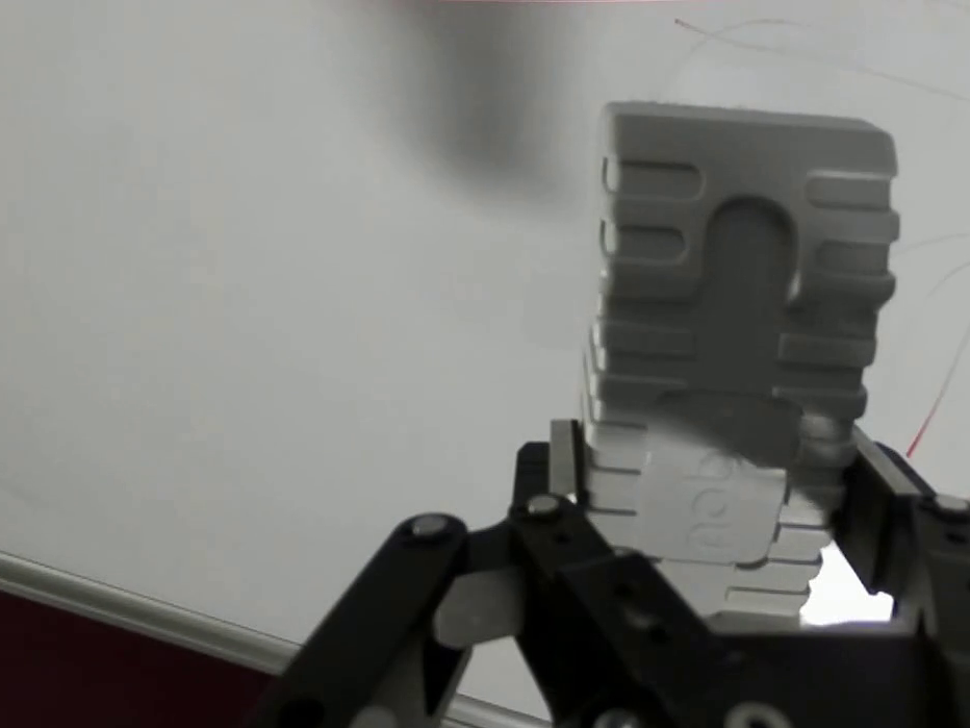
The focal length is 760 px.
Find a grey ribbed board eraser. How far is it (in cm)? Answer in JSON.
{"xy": [751, 220], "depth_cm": 13.6}
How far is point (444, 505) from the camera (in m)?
0.446
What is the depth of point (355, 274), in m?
0.403
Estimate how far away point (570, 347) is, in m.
0.408
